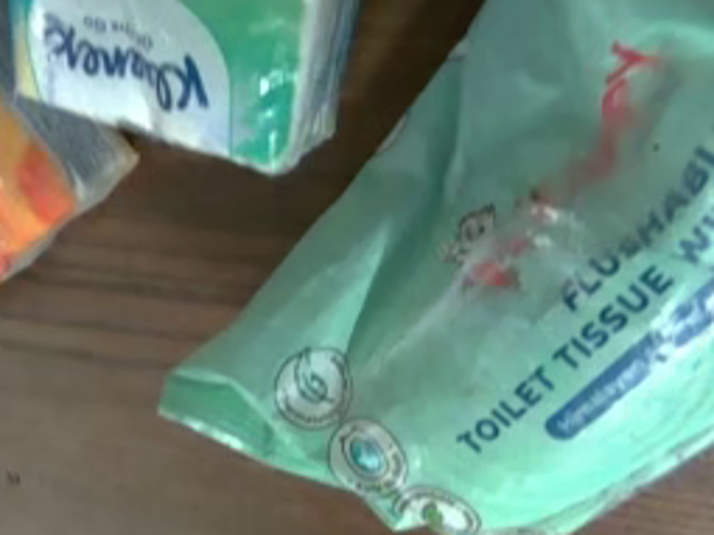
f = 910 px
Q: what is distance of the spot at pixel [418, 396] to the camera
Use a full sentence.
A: In camera coordinates, the spot at pixel [418, 396] has a depth of 5.0 in.
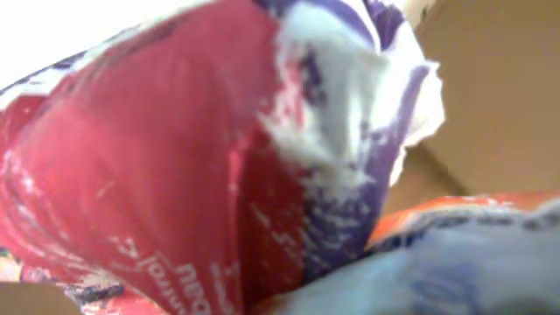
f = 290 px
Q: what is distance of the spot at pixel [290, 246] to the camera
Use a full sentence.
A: In camera coordinates, the spot at pixel [290, 246] has a depth of 2.8 in.
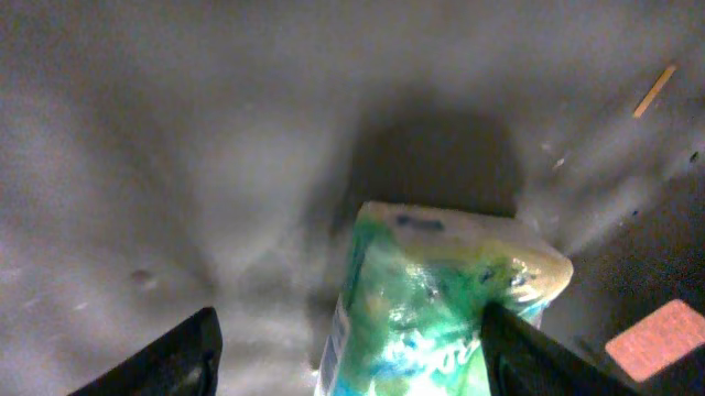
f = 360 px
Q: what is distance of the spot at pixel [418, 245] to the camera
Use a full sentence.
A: In camera coordinates, the spot at pixel [418, 245] has a depth of 3.1 in.
